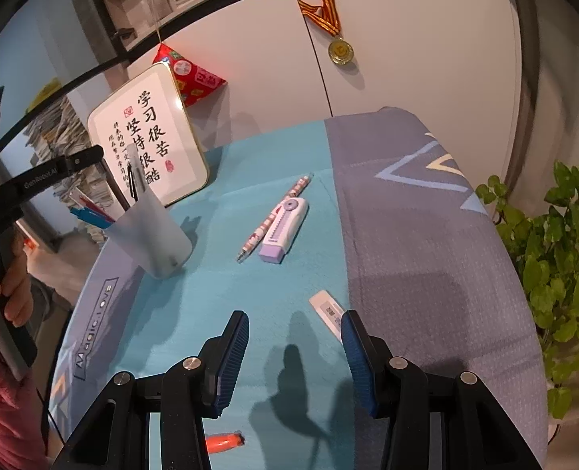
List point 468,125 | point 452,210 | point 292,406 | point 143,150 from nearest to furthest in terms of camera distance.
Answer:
point 292,406 < point 452,210 < point 143,150 < point 468,125

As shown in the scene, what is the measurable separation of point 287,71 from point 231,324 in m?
0.58

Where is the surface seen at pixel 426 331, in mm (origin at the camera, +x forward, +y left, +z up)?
(142, -95, -66)

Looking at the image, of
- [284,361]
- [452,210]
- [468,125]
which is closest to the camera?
[284,361]

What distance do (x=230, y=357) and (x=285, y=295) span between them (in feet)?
0.39

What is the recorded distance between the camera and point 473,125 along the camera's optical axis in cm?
46.7

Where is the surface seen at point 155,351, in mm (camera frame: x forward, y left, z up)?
(195, 132, -111)

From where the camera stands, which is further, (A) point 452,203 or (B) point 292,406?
(A) point 452,203

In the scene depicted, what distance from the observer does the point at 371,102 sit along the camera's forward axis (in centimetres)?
51.4

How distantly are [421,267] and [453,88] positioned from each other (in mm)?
539

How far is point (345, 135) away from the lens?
0.35 metres

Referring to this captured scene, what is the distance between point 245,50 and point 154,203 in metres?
0.47

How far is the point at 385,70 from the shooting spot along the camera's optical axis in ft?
1.45

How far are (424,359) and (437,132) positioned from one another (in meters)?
0.61

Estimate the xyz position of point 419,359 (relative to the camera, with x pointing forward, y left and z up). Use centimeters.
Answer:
(13.1, -8.6, -8.1)

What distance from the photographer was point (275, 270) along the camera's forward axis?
0.724 feet

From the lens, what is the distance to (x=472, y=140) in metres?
0.50

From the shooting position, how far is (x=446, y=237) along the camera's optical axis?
18.6 centimetres

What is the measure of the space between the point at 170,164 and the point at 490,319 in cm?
43.8

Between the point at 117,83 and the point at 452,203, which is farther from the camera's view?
the point at 117,83

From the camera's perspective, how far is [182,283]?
0.25 metres

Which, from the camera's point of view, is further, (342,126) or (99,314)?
(342,126)

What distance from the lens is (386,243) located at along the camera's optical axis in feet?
0.67
